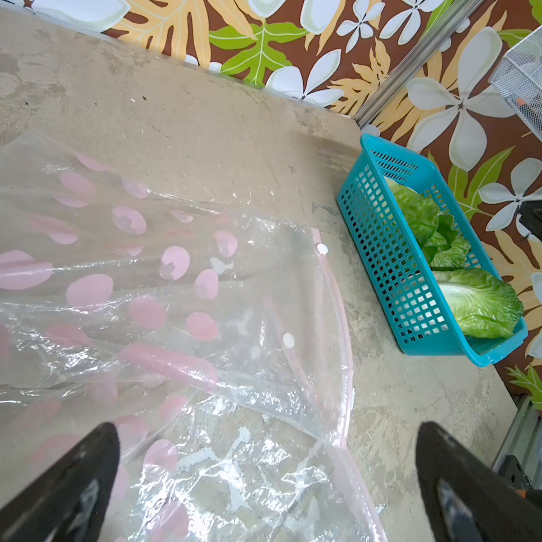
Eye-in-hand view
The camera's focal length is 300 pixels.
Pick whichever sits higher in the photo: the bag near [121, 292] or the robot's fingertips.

the bag near [121, 292]

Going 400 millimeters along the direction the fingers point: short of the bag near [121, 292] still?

no

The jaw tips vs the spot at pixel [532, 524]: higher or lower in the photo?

higher

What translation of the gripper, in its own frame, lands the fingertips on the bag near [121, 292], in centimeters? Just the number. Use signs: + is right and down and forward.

(-13, 5, 17)

